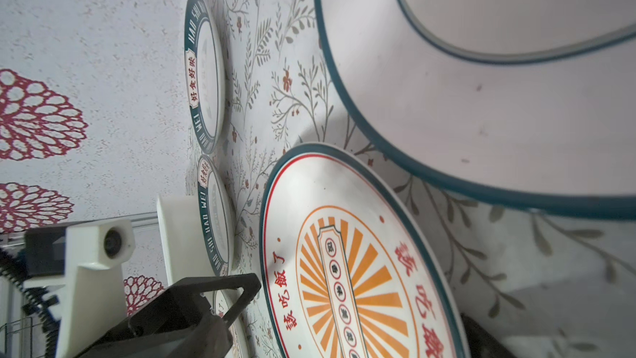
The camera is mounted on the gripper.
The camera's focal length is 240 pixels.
In the photo, the top plate seen at (567,137) is found to the right of the gripper.
Only counting the approach direction, the lettered plate seen at (369,331) is forward of the fingertip plane by 2.3 centimeters.
Judging by the wrist camera, the tool tip reaches alignment with the top plate seen at (567,137) by moving up.
The lateral and vertical move bringing the gripper in line with the lettered plate seen at (369,331) is 1.6 centimeters right and 3.3 centimeters down.
The top plate seen at (567,137) sits 6.1 centimeters from the camera.
